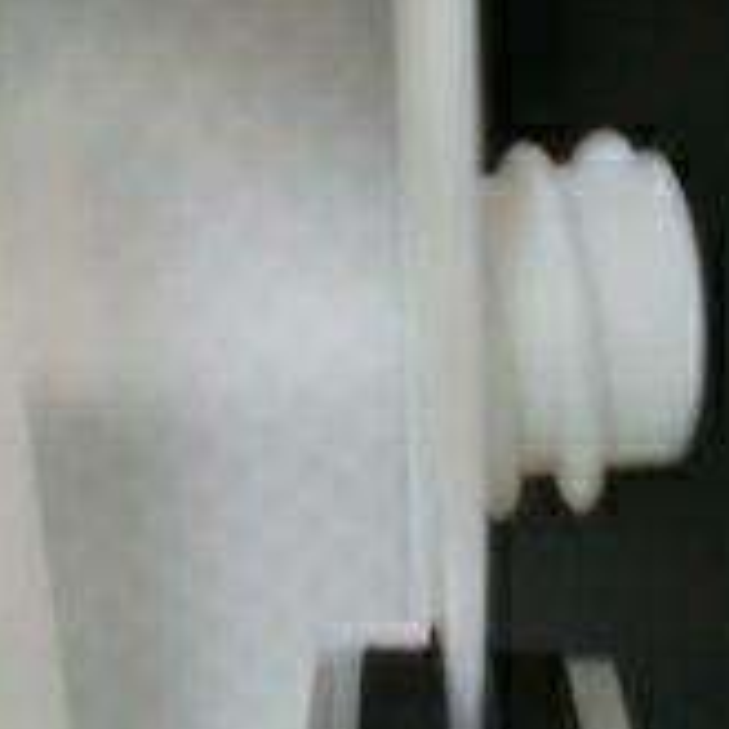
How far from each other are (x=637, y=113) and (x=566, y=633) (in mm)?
55

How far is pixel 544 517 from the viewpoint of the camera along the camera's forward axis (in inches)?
4.83

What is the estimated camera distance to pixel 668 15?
0.341ft

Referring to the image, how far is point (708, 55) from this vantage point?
10.6 centimetres

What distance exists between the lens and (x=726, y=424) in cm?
12.1

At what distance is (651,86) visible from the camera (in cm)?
10.6

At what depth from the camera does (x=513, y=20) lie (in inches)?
4.06

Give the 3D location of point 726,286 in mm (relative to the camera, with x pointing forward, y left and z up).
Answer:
(115, -61, 7)

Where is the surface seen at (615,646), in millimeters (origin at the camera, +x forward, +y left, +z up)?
(130, -47, -30)

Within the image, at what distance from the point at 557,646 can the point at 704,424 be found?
3.5 cm

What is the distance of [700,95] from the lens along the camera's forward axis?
4.21 inches

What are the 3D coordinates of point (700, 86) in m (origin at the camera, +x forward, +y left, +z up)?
(0.107, -0.053, 0.025)

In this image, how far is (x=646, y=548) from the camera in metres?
0.13

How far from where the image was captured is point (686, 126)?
0.11 m

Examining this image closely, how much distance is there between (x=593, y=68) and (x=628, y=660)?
0.07 m

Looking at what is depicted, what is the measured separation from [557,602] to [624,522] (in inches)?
0.57
